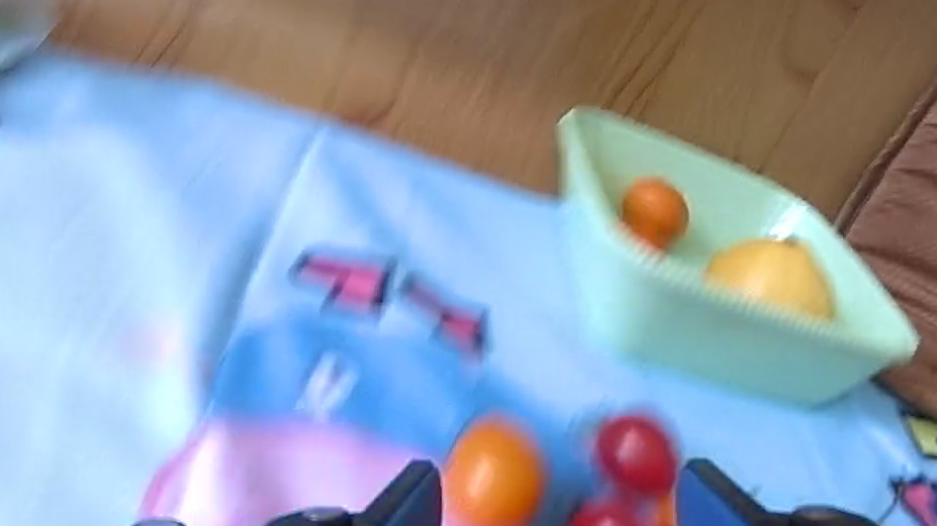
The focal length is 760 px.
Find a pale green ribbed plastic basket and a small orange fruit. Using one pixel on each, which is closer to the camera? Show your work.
Pale green ribbed plastic basket: pixel (650, 307), depth ~ 29.4 cm
Small orange fruit: pixel (655, 212), depth ~ 38.9 cm
Depths: 29.4 < 38.9
Closer: pale green ribbed plastic basket
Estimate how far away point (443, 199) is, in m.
0.35
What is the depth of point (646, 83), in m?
0.43
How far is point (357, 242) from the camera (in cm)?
29.4
